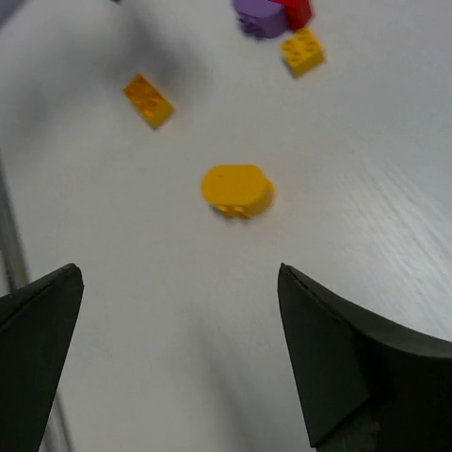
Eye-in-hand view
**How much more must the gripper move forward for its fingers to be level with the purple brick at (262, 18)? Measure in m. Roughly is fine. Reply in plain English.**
The fingertips would come level with the purple brick at (262, 18) after a forward move of 0.31 m.

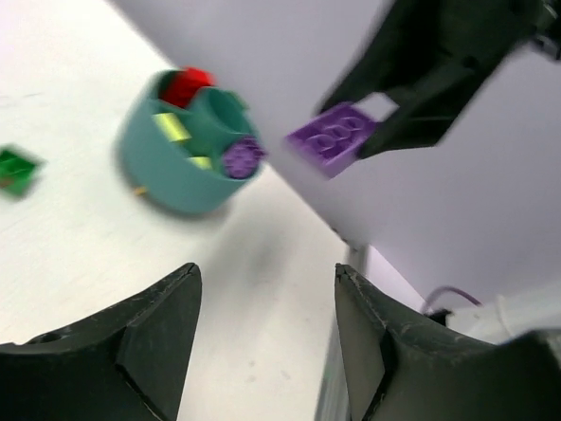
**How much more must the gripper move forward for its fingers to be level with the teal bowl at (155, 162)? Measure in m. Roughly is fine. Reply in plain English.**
The fingertips would come level with the teal bowl at (155, 162) after a forward move of 0.21 m.

